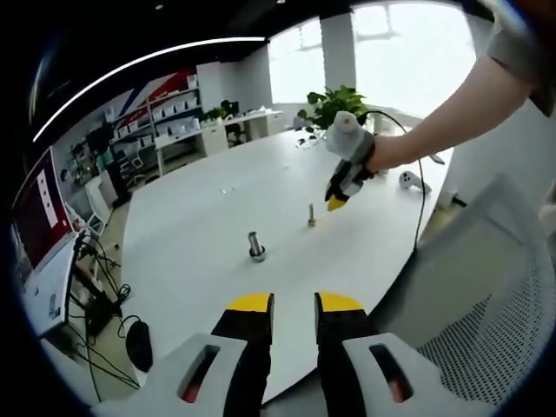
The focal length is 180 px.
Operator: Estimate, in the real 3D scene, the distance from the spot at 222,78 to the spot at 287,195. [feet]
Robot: Around 19.1 feet, point to point.
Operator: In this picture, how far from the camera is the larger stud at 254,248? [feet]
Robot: Approximately 1.2 feet.
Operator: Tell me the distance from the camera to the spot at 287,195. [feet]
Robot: 1.9 feet from the camera.
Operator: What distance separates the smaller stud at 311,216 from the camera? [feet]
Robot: Estimated at 1.4 feet.
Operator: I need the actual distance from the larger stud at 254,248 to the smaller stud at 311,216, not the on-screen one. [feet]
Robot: Estimated: 0.5 feet.
